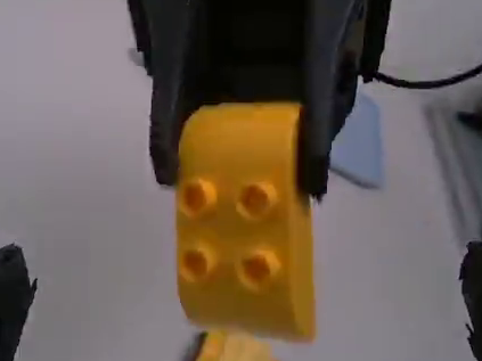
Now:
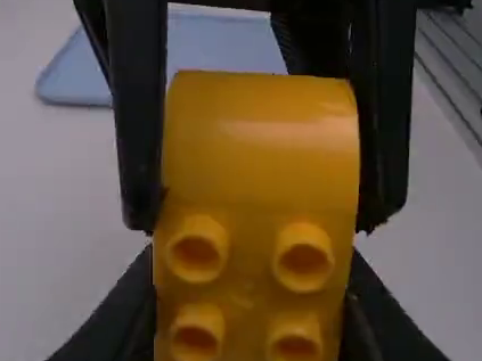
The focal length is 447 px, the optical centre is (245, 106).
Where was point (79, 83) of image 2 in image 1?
hidden
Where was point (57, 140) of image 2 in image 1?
[128, 92]
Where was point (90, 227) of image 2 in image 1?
[136, 170]
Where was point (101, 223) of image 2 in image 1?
[145, 171]
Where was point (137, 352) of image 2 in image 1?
on the gripper
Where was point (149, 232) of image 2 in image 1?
on the gripper
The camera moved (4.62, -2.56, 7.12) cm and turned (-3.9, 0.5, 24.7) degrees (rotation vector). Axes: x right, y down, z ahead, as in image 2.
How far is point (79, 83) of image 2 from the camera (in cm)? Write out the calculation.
In image 1: hidden, so can't triangulate
Estimated depth: about 54.5 cm
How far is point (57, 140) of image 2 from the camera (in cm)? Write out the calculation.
In image 1: (128, 92)
Lens distortion: small
With the camera's turn undone = (128, 92) rotated by (3.9, -0.5, -24.7) degrees = (122, 114)
Disparity in x = 122 - 57 = 65 px
Pixels from centre = 122 - 245 = -123 px
Depth = (focal length * move right - pixels from centre * move ahead) / disparity = (447 * 4.62 - (-123) * 7.12) / 65 = (2065.14 - (-875.76)) / 65 = 2940.9 / 65 = 45.2 cm
